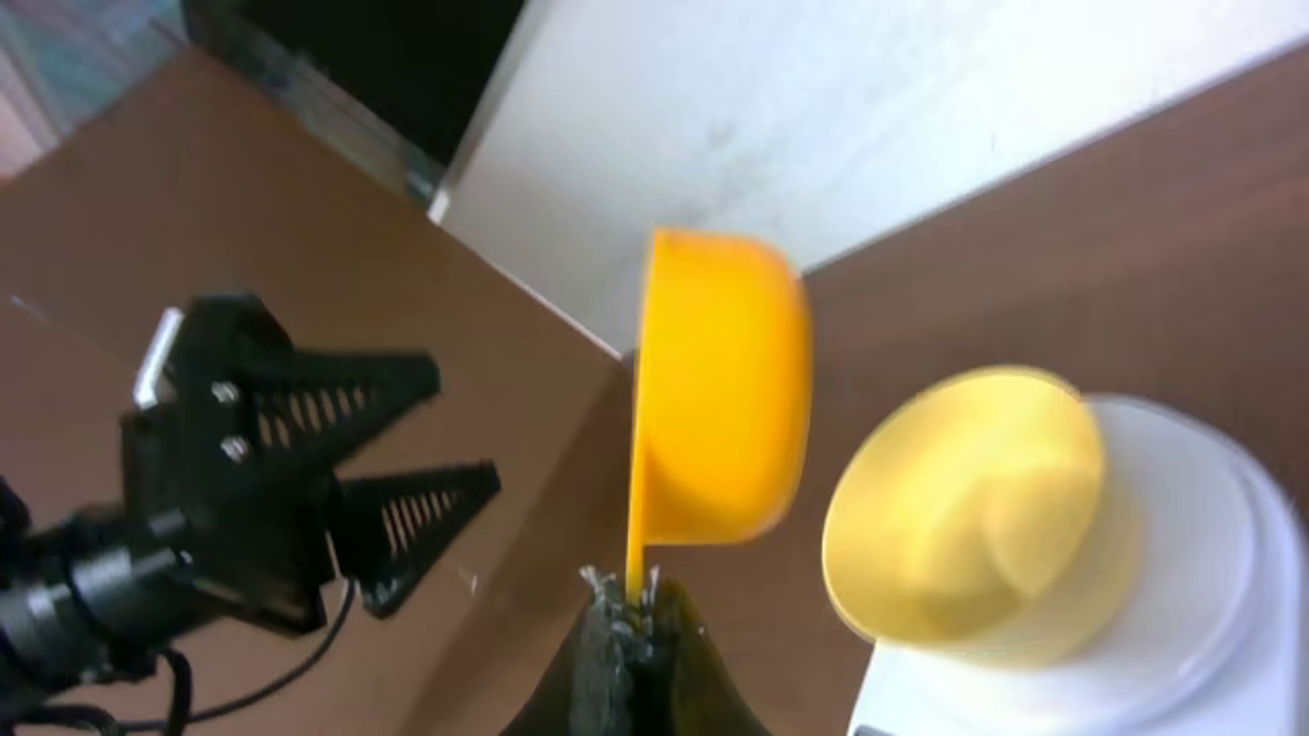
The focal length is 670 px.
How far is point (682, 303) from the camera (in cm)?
10.3
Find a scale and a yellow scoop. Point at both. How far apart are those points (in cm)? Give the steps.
Scale: at (1193, 667), depth ~ 20.3 cm
Yellow scoop: at (725, 371), depth ~ 10.1 cm
Difference across the image ~ 18.2 cm
Depth difference = 20.3 - 10.1 = 10.2 cm
Distance = sqrt(difference across the image**2 + depth difference**2) = sqrt(18.2**2 + 10.2**2) = 20.9 cm
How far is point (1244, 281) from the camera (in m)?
0.307
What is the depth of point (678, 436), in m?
0.099
